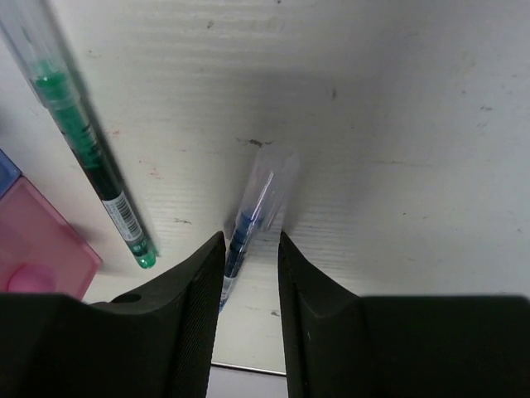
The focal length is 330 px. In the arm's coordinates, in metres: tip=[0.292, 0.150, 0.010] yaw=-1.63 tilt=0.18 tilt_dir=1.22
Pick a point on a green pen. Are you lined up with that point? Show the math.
Green pen: at (26, 25)
Where the gripper would land: (251, 240)
Gap right in the image: about -0.060 m
Gap up in the image: about 0.089 m
Image right, in the arm's axes = (cos(yaw), sin(yaw)) = (cos(-1.63), sin(-1.63)) = (-0.059, -0.998)
Image up, in the arm's axes = (-sin(yaw), cos(yaw)) = (0.998, -0.059)
Move = gap right * image right + gap up * image up = -0.060 * (-0.059, -0.998) + 0.089 * (0.998, -0.059) = (0.092, 0.055) m
Target = tip + move = (0.292, 0.150) + (0.092, 0.055) = (0.384, 0.205) m
Distance to move = sqrt(0.092^2 + 0.055^2) = 0.107 m
Lined up (within 0.02 m)? 0.107 >= 0.02, so no
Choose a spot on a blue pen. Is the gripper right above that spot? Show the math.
Blue pen: at (277, 163)
Where the gripper would land: (251, 240)
Gap right in the image: about 0.010 m
Gap up in the image: about 0.047 m
Image right, in the arm's axes = (cos(yaw), sin(yaw)) = (cos(-1.63), sin(-1.63)) = (-0.059, -0.998)
Image up, in the arm's axes = (-sin(yaw), cos(yaw)) = (0.998, -0.059)
Move = gap right * image right + gap up * image up = 0.010 * (-0.059, -0.998) + 0.047 * (0.998, -0.059) = (0.046, -0.013) m
Target = tip + move = (0.292, 0.150) + (0.046, -0.013) = (0.338, 0.137) m
Distance to move = sqrt(0.046^2 + (-0.013)^2) = 0.048 m
Lined up (within 0.02 m)? 0.048 >= 0.02, so no
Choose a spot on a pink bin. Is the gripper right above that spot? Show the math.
Pink bin: at (45, 256)
Where the gripper would land: (251, 240)
Gap right in the image: about -0.100 m
Gap up in the image: about -0.014 m
Image right, in the arm's axes = (cos(yaw), sin(yaw)) = (cos(-1.63), sin(-1.63)) = (-0.059, -0.998)
Image up, in the arm's axes = (-sin(yaw), cos(yaw)) = (0.998, -0.059)
Move = gap right * image right + gap up * image up = -0.100 * (-0.059, -0.998) + (-0.014) * (0.998, -0.059) = (-0.008, 0.101) m
Target = tip + move = (0.292, 0.150) + (-0.008, 0.101) = (0.284, 0.251) m
Distance to move = sqrt((-0.008)^2 + 0.101^2) = 0.101 m
Lined up (within 0.02 m)? 0.101 >= 0.02, so no
